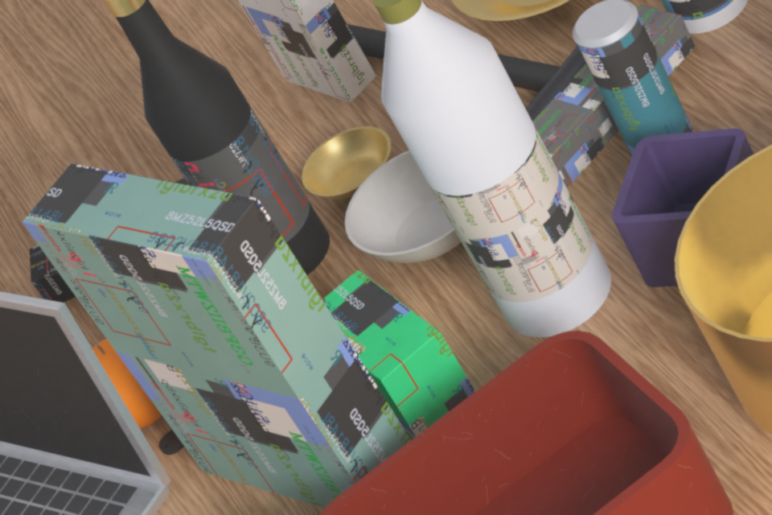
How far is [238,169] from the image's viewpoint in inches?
77.69

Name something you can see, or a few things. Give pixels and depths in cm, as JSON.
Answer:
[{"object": "box", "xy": [219, 330], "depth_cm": 170.9}, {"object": "bottle", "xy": [215, 129], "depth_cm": 194.7}]

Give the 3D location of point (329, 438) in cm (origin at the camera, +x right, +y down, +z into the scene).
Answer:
(-4.0, 12.7, 175.1)

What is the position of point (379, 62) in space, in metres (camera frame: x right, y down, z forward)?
(-0.006, -0.174, 2.220)

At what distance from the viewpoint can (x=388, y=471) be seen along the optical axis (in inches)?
67.67

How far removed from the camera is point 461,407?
5.671 ft

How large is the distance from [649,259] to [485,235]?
0.422 feet

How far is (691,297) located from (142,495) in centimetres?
48.2

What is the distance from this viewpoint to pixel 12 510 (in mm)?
1978

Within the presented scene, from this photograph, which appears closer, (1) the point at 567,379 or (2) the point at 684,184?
(1) the point at 567,379

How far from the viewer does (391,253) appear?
196.0cm

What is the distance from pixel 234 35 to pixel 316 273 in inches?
15.21

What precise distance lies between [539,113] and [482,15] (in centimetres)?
16.9

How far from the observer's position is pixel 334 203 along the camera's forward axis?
2103 mm

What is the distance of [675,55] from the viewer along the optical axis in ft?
6.666

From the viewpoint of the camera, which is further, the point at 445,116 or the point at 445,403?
the point at 445,403

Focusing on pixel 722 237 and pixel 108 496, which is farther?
pixel 108 496

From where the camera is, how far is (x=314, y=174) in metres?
2.118
